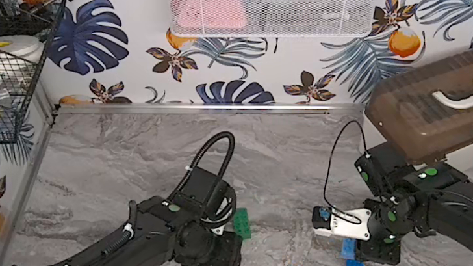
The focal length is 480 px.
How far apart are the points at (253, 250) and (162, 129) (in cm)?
40.6
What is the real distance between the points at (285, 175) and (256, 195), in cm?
9.0
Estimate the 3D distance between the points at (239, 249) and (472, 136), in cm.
55.8
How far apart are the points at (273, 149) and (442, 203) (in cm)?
60.5
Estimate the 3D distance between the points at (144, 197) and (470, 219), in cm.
71.0
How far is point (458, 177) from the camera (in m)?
0.62
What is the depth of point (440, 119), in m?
0.94
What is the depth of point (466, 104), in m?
0.95
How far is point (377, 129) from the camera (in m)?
1.01
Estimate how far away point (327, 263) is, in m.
0.97
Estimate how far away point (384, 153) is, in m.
0.71
